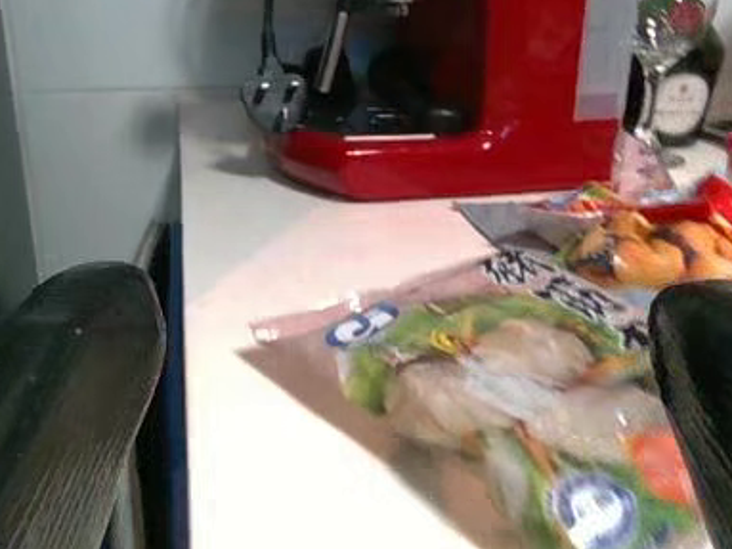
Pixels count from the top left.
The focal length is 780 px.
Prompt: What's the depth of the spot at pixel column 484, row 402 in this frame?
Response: 10.0 in

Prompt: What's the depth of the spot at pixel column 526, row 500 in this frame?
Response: 8.5 in

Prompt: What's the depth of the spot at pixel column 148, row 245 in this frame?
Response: 28.9 in

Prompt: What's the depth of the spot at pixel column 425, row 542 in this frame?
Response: 9.1 in

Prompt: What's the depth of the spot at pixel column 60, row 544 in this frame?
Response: 2.8 in

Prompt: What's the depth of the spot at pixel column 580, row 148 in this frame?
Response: 22.1 in

